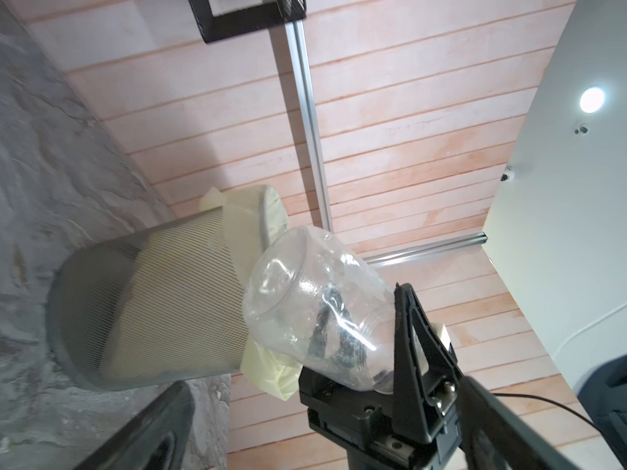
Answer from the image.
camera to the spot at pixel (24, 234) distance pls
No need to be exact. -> 13 inches.
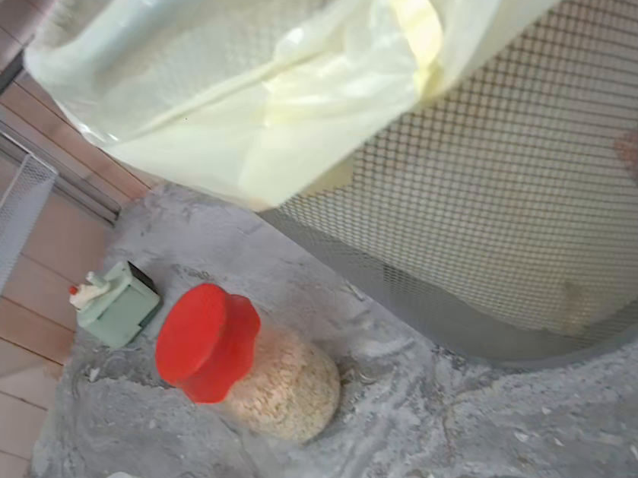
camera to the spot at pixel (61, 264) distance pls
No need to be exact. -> 32 inches.
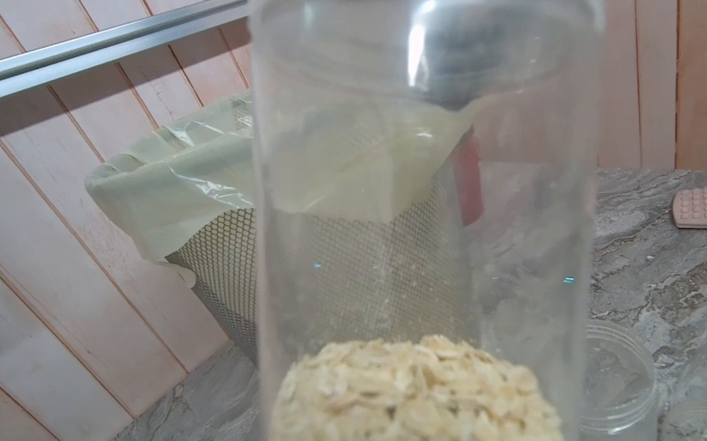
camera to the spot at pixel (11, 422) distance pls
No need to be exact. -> 21 inches.
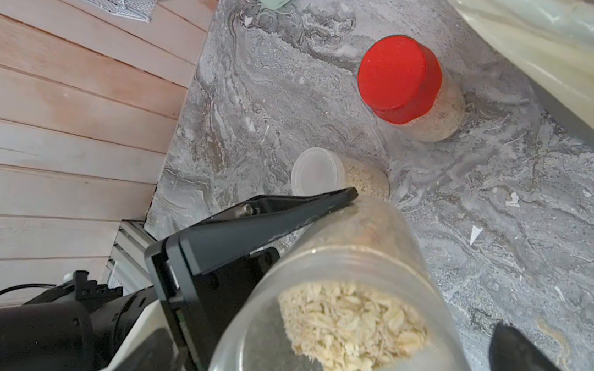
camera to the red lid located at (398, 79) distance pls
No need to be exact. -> 12 inches.
